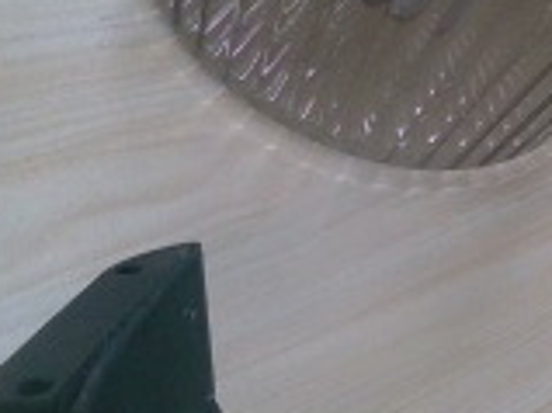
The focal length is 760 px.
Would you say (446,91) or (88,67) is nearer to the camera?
(446,91)

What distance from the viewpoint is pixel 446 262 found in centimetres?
22.1

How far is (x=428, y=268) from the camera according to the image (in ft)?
0.717

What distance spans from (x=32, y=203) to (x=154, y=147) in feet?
0.114

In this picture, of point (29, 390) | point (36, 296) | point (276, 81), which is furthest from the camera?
point (276, 81)

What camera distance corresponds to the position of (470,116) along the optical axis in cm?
20.4

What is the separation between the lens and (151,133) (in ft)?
0.714

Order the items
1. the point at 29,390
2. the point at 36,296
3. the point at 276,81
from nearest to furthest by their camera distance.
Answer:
the point at 29,390, the point at 36,296, the point at 276,81

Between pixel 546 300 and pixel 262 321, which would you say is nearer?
pixel 262 321

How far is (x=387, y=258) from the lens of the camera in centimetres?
21.7

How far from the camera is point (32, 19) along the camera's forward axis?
0.226 meters

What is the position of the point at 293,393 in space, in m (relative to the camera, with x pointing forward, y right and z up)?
(0.191, 0.005, -0.047)

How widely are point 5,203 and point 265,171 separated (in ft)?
0.220

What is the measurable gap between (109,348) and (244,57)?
0.146 metres

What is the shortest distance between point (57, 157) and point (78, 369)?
5.70 inches

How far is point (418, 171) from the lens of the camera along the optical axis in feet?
0.768

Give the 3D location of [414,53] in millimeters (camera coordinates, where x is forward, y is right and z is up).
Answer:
(182, 34, 37)

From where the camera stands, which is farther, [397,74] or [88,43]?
[88,43]

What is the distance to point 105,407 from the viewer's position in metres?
0.073

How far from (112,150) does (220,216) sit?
3.3 cm

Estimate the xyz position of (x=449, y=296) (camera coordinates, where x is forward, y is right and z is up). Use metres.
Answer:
(0.215, 0.051, -0.026)

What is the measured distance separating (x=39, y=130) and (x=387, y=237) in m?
0.098

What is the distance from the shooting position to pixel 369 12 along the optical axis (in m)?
0.174
